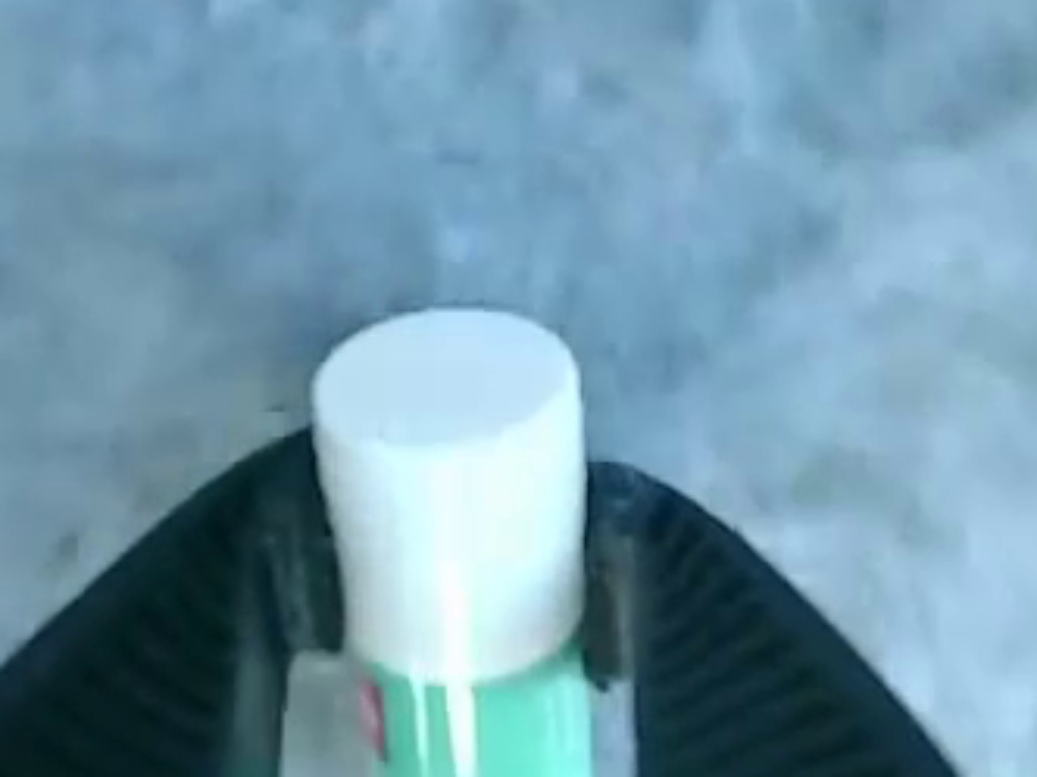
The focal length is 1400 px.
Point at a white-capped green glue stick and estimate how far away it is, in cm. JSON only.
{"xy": [454, 463], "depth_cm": 10.1}
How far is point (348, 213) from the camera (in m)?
0.11
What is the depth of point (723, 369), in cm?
11.8
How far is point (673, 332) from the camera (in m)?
0.12
